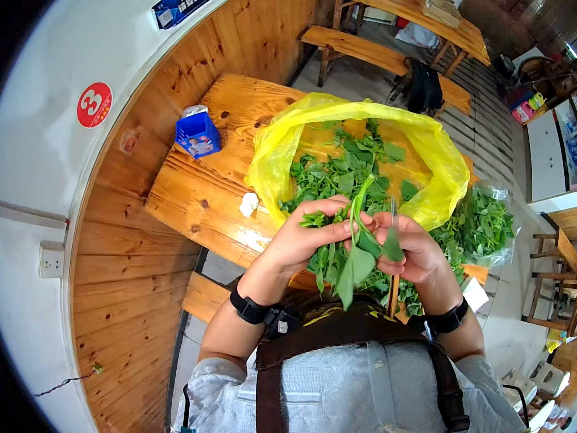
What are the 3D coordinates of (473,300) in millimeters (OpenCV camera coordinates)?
(566, 273, 477)

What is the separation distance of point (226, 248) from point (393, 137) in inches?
23.85

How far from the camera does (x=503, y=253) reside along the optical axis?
36.4cm

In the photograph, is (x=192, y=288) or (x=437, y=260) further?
(x=192, y=288)

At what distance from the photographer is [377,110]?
17.24 inches

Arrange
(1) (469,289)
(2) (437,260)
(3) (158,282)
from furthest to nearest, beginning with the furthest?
(3) (158,282), (1) (469,289), (2) (437,260)

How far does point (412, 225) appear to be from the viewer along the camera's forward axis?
26.8 cm

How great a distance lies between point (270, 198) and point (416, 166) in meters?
0.46

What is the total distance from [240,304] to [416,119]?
20.84 inches

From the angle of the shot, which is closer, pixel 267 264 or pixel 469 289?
pixel 267 264

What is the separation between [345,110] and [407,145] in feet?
0.99

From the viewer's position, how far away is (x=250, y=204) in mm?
598

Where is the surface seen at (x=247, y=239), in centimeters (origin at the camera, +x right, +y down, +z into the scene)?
(-11.3, 6.2, 60.9)

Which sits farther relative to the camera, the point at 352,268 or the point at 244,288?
the point at 244,288

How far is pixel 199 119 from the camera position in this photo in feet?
1.86

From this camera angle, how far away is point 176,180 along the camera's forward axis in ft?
2.11

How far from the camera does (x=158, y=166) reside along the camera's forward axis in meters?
0.65

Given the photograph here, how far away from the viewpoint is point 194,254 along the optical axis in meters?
1.15

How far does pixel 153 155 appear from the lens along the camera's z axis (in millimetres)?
604

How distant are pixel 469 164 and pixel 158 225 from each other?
1558 millimetres

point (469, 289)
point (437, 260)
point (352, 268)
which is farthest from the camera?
point (469, 289)

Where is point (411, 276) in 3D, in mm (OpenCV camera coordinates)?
(173, 87, 273)

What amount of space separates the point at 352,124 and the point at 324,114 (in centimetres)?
21.8
